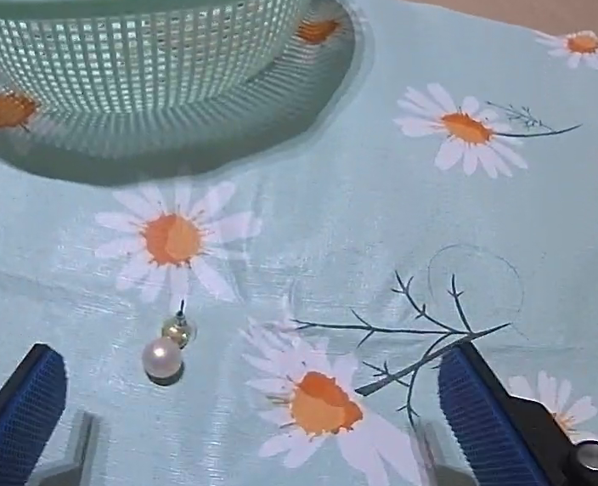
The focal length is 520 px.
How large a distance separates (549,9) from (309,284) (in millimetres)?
316

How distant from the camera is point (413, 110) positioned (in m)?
0.219

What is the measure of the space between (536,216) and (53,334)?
0.180m

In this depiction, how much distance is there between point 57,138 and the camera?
0.191 metres

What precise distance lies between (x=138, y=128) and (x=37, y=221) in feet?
0.189

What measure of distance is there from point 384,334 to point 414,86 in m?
0.125

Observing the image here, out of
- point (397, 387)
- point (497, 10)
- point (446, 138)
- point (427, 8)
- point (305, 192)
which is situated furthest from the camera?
point (497, 10)

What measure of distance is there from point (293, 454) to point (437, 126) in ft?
0.482

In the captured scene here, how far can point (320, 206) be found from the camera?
0.611 ft

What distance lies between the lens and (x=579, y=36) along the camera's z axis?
295 millimetres

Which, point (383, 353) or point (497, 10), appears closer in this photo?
point (383, 353)

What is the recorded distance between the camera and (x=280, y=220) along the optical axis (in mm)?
181

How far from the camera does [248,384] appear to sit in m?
0.147

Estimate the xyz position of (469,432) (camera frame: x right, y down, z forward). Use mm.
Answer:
(36, 40, 101)

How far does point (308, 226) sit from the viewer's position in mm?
181

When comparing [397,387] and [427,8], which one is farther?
[427,8]

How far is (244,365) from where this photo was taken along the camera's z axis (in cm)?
15.0

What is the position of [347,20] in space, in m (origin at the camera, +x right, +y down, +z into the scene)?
(0.028, -0.117, 0.259)

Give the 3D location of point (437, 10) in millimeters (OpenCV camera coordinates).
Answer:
(88, -140, 290)

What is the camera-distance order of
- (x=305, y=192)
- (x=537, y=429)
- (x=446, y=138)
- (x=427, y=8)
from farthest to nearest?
(x=427, y=8), (x=446, y=138), (x=305, y=192), (x=537, y=429)

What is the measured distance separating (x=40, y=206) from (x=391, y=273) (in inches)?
4.91

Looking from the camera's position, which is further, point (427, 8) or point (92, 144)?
point (427, 8)

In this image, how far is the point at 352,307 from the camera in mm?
166
